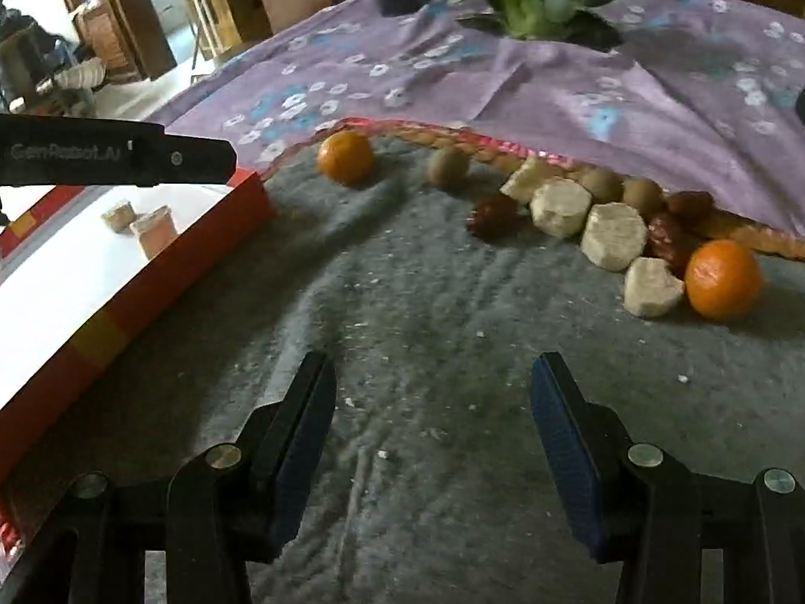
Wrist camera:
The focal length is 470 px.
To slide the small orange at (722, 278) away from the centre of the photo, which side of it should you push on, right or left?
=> left
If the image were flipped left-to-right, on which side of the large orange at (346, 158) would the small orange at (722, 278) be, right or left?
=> left
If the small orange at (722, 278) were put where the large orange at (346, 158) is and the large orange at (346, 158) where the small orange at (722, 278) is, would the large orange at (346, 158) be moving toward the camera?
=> yes
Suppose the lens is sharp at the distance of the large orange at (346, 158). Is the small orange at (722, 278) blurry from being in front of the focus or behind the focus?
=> in front of the focus
